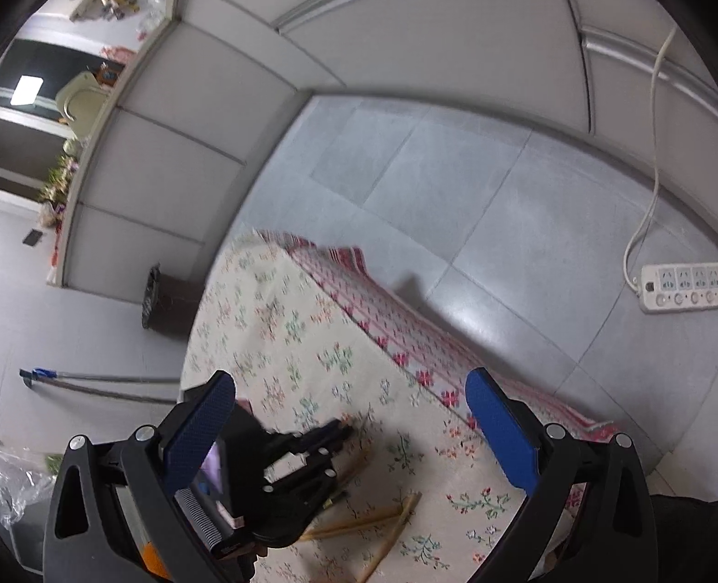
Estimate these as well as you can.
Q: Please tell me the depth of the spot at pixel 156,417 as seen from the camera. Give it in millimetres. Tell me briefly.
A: That's 702 millimetres.
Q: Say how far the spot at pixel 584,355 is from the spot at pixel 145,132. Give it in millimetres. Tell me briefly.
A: About 1401 millimetres, straight-line.
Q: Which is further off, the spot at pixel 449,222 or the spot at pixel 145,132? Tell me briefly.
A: That would be the spot at pixel 145,132.
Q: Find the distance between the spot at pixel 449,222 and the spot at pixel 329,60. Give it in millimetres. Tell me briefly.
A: It's about 585 millimetres.
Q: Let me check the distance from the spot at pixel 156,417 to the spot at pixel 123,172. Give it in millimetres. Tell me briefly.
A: Somewhere around 916 millimetres.
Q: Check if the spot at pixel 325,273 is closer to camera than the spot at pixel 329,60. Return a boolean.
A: True
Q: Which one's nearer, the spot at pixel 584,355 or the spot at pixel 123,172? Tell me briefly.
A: That would be the spot at pixel 584,355.
